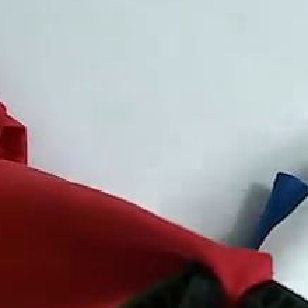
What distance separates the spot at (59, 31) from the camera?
roughly 322 millimetres
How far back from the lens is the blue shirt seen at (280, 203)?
roughly 295 millimetres
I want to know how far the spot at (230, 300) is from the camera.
roughly 129 millimetres
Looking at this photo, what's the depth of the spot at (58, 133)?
roughly 304 millimetres
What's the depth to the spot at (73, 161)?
roughly 302 millimetres
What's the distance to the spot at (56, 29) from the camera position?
roughly 322 millimetres
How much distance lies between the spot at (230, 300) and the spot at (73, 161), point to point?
roughly 182 millimetres
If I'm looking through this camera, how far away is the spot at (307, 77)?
roughly 344 millimetres
